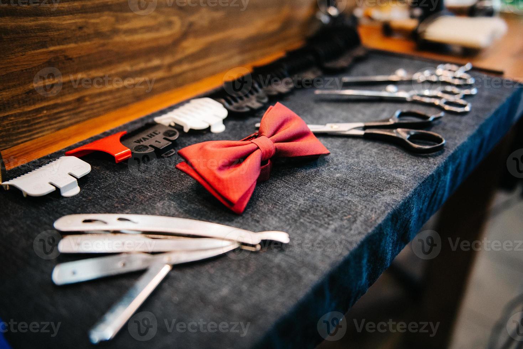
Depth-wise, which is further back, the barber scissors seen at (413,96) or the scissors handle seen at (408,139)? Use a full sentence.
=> Depth comparison of the barber scissors seen at (413,96) and the scissors handle seen at (408,139): the farther is the barber scissors.
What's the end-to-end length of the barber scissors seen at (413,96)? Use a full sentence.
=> Measured along its longest side, the barber scissors seen at (413,96) are about 6.2 inches.
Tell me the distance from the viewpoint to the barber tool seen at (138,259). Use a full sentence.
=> From the lens, the barber tool seen at (138,259) is about 13.1 inches away.
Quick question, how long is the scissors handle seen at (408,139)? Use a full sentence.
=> Lengthwise, the scissors handle seen at (408,139) comes in at around 2.8 inches.
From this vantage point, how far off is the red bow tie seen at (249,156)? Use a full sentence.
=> In this image, the depth of the red bow tie seen at (249,156) is roughly 15.6 inches.
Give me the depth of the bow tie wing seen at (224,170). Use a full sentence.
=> The estimated depth of the bow tie wing seen at (224,170) from the camera is 15.3 inches.
